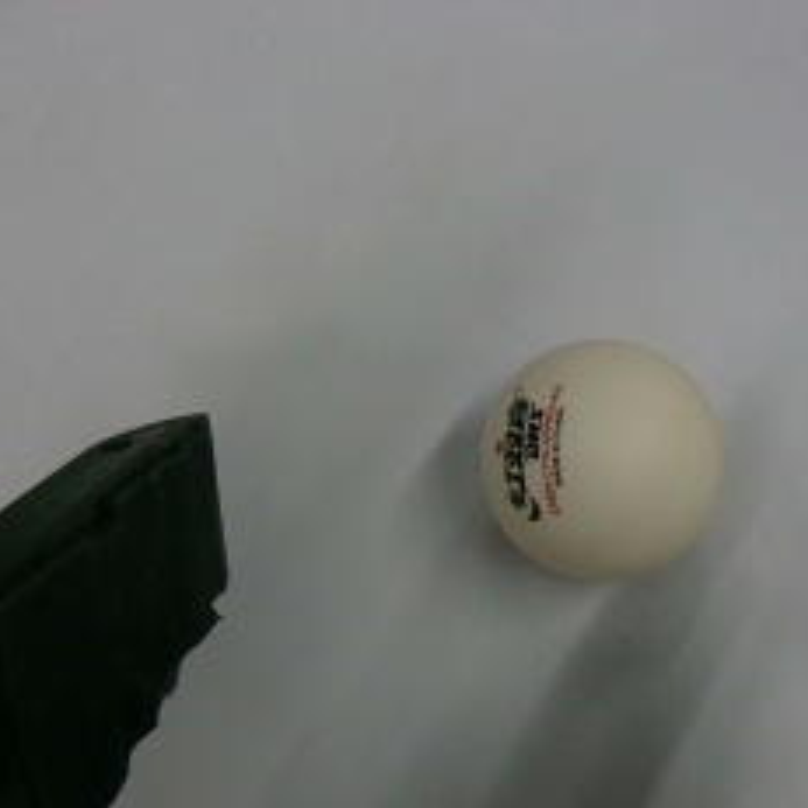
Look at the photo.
Query: If the photo were flipped horizontally, which side would the cream ping-pong ball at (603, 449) be on, left or right?
Result: left
Query: With pixel x increasing to the right, is the image centre's x minus the cream ping-pong ball's x-coordinate positive or negative?
Result: negative
